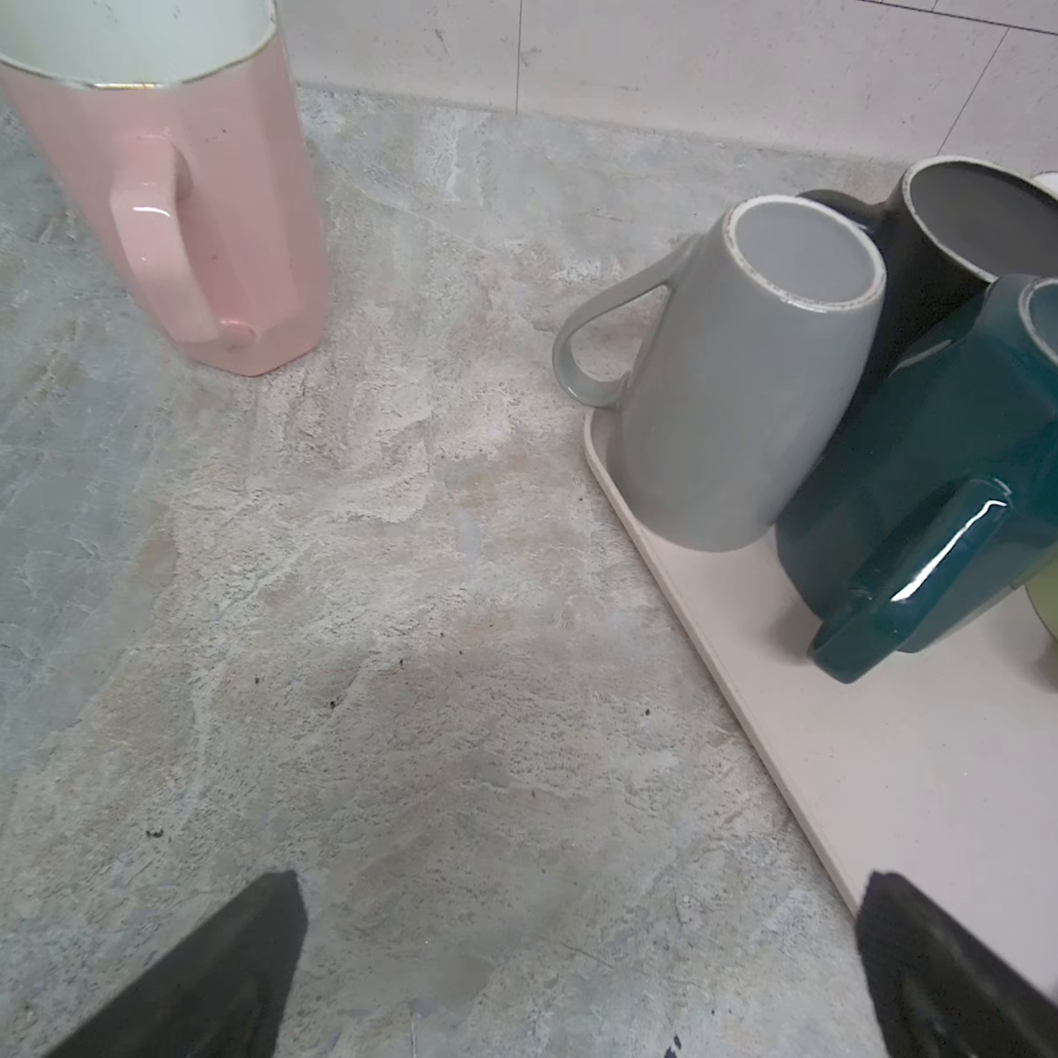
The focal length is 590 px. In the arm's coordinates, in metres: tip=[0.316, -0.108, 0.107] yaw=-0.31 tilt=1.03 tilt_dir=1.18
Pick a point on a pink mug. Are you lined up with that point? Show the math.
Pink mug: at (152, 93)
Going straight down, the gripper lands at: (526, 933)
Offset right in the picture ≈ -0.118 m
Offset up in the picture ≈ 0.181 m
Picture right, in the arm's axes = (cos(yaw), sin(yaw)) = (cos(-0.31), sin(-0.31)) = (0.952, -0.305)
Picture up, in the arm's axes = (-sin(yaw), cos(yaw)) = (0.305, 0.952)
Move = offset right * picture right + offset up * picture up = -0.118 * (0.952, -0.305) + 0.181 * (0.305, 0.952) = (-0.057, 0.208) m
Goal = tip + move = (0.316, -0.108) + (-0.057, 0.208) = (0.259, 0.100) m
Distance to move = sqrt((-0.057)^2 + 0.208^2) = 0.216 m
Lined up (within 0.02 m)? 0.216 >= 0.02, so no
